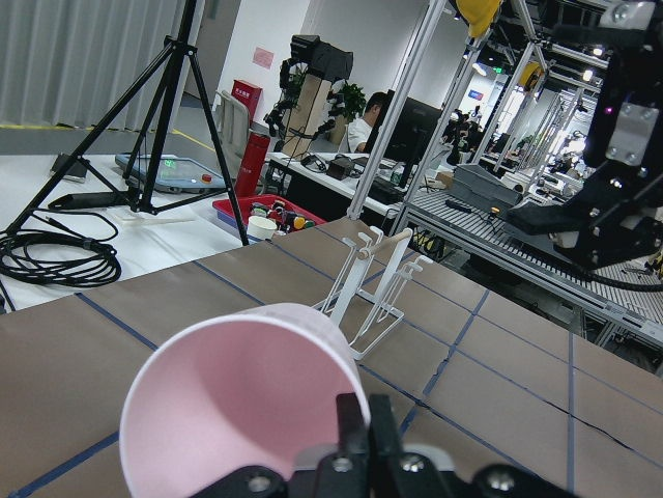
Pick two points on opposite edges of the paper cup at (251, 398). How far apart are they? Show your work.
Actual size ≈ 7.7 cm
Edges: (120, 431), (357, 372)
Apparent size = √((357 - 120)² + (431 - 372)²) = 244 px
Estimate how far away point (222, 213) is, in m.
1.31
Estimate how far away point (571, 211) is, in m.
0.29
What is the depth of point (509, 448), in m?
0.73
